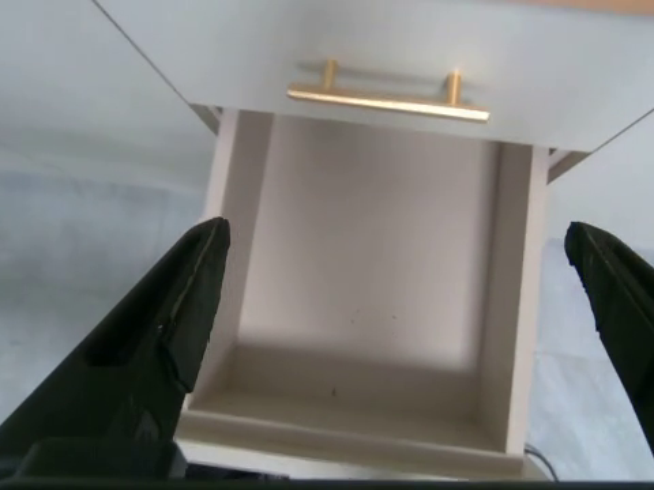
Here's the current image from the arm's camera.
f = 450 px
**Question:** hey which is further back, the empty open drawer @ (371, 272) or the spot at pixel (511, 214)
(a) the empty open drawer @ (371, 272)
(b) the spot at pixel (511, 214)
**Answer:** (a) the empty open drawer @ (371, 272)

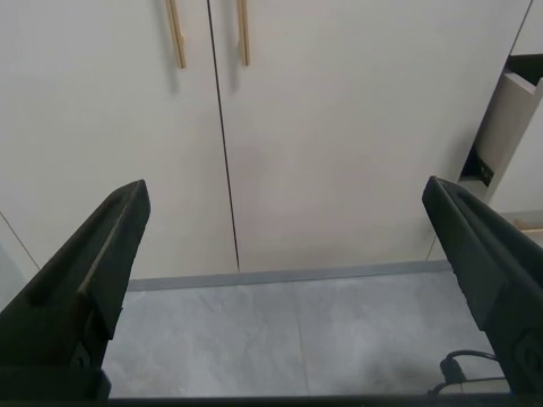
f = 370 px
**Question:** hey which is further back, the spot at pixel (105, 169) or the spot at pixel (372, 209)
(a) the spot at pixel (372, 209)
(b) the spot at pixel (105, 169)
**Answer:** (a) the spot at pixel (372, 209)

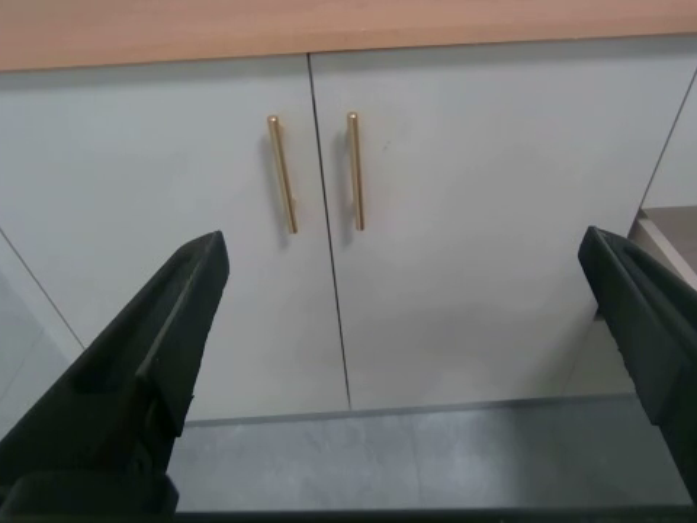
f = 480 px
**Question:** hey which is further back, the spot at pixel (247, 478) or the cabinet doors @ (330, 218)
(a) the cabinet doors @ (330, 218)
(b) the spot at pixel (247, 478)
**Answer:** (b) the spot at pixel (247, 478)

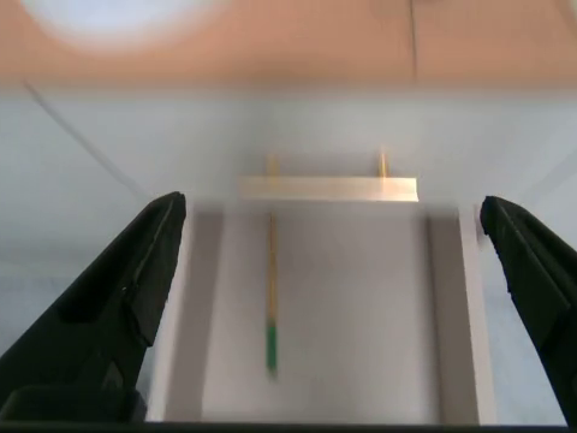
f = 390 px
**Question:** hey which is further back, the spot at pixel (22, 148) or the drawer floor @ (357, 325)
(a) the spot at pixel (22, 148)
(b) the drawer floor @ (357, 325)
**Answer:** (b) the drawer floor @ (357, 325)

